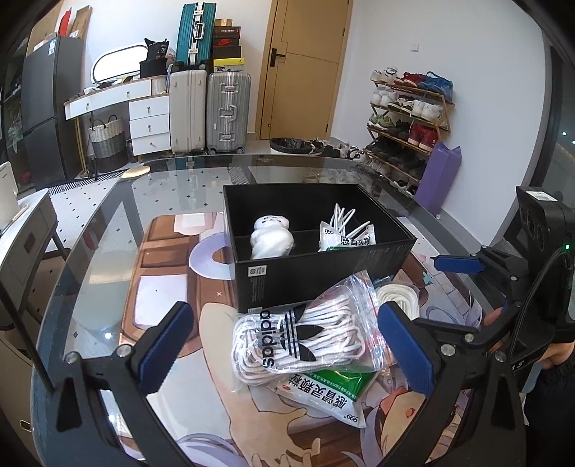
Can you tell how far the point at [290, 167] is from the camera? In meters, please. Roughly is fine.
0.51 m
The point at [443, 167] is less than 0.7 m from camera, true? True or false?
false
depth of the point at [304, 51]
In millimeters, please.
1582 mm
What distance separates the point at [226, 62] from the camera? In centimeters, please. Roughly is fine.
117 cm
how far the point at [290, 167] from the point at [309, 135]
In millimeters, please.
1965 mm
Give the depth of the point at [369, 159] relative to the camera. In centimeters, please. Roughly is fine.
160 cm
